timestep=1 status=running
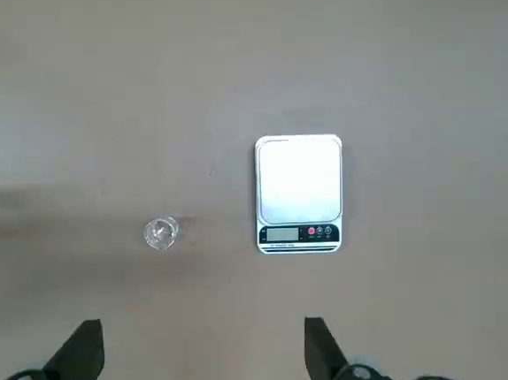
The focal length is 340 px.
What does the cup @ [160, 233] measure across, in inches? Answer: 2.4 inches
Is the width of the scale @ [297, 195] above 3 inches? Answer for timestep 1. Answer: yes
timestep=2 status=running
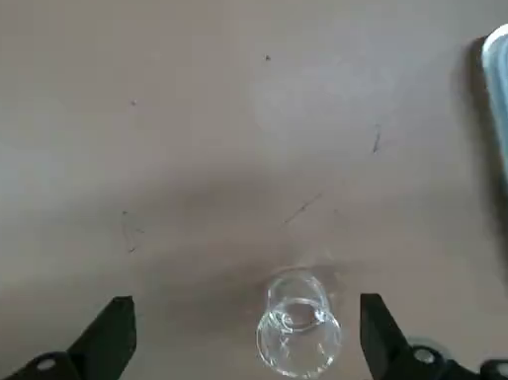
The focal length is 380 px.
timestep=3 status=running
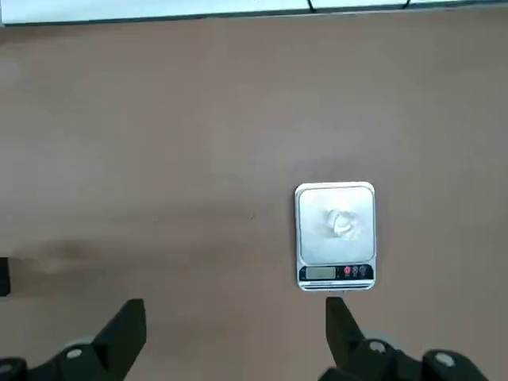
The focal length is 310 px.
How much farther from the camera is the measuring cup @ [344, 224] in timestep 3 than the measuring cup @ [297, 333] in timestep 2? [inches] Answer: 10.6 inches
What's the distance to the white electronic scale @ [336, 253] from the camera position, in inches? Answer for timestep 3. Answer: 22.1 inches
